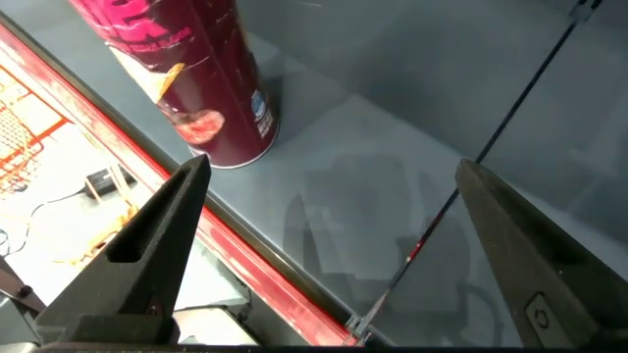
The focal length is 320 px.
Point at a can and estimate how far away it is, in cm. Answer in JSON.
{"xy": [175, 40], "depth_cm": 12.4}
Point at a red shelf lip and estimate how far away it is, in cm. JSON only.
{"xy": [321, 331], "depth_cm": 19.7}
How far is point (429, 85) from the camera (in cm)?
25.7
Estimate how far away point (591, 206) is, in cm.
20.9
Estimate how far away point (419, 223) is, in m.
0.215
